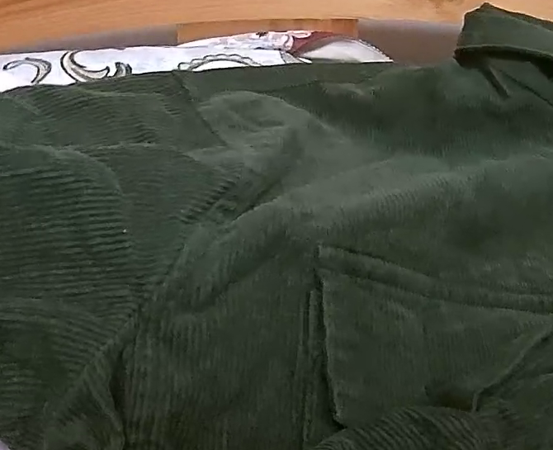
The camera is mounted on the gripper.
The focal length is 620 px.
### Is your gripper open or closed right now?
I can't tell, because no part of my gripper is visible in this view.

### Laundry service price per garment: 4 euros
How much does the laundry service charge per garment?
It charges 4 euros per garment.

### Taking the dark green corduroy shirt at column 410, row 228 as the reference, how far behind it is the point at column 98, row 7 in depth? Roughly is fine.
Around 15 cm deeper.

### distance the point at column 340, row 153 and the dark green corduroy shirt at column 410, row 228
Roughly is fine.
roughly 7 cm

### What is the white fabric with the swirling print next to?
It is next to the dark green corduroy garment, just beyond its upper edge.

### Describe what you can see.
A dark green corduroy garment with a collar and a flapped pocket fills most of the view, with a white patterned fabric and some light brown wood behind it.

